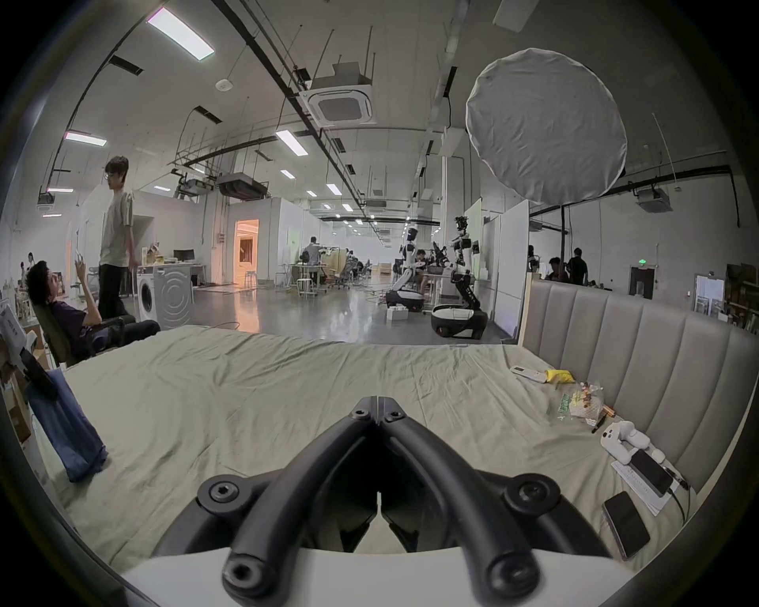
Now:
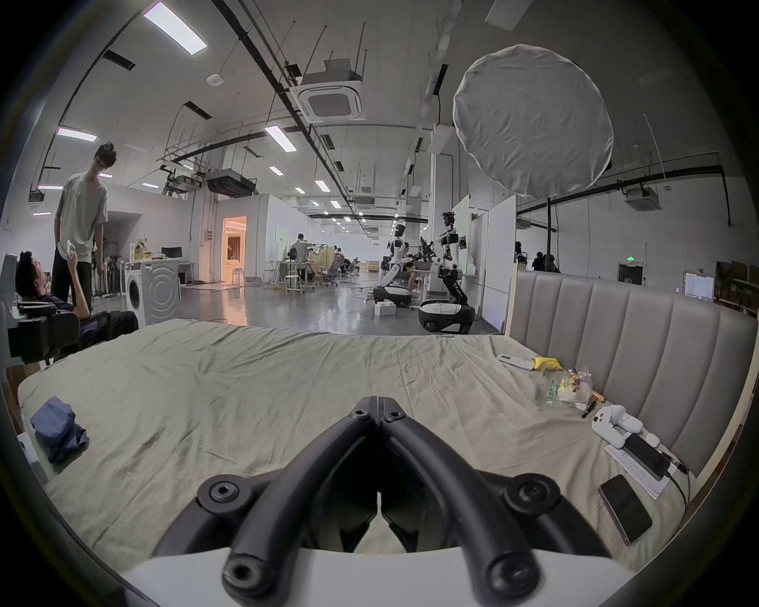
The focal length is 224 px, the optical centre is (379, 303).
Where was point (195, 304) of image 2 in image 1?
[207, 307]
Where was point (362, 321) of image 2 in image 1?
[374, 325]
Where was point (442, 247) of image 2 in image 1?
[454, 252]
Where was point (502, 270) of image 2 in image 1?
[514, 274]
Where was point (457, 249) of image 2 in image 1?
[470, 254]
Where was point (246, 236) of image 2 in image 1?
[258, 238]
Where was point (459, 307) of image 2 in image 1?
[472, 313]
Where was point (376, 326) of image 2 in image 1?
[389, 330]
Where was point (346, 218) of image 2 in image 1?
[358, 221]
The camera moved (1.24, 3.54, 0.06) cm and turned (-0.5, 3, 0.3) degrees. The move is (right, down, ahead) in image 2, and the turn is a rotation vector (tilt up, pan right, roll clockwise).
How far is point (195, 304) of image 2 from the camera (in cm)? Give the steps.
Same point in image 1: (207, 307)
Lens distortion: too large to triangulate
Depth ≈ 353.7 cm
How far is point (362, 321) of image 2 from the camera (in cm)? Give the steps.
Same point in image 1: (374, 325)
Lens distortion: small
Without the rotation = (374, 325) rotated by (0.5, -3, -0.3) degrees = (362, 323)
Disparity in y = 323 − 321 = 2 px, too small to triangulate
Depth ≈ 325.0 cm
